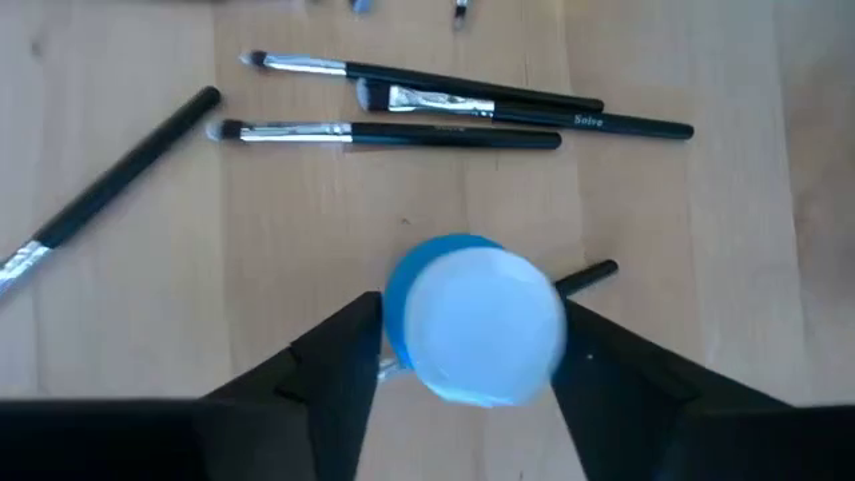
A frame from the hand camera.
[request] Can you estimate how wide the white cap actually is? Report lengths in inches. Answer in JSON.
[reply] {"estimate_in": 1.2}
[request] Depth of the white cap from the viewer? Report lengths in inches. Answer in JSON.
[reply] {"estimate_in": 3.1}
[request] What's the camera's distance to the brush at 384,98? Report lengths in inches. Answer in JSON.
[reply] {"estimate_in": 6.6}
